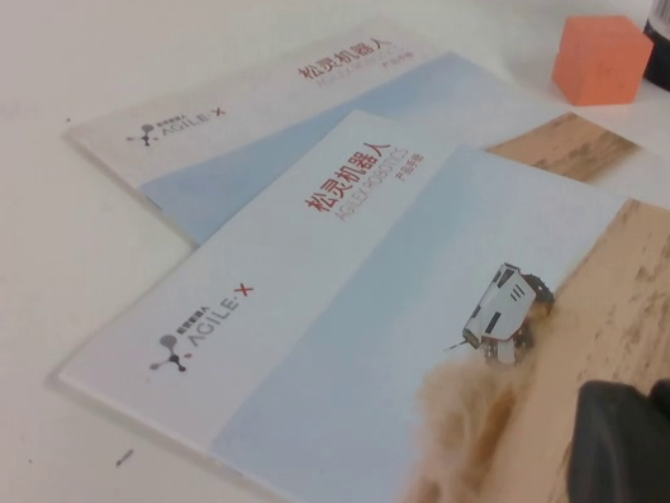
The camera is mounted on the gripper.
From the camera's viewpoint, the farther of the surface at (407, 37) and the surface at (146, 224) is the surface at (407, 37).
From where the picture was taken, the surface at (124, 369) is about 0.274 m away.
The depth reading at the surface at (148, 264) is 0.315 m.
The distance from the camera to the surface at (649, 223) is 0.332 m.
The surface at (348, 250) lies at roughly 0.319 m from the camera.
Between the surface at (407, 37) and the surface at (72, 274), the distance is 0.253 m.
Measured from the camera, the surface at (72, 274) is 0.311 m away.
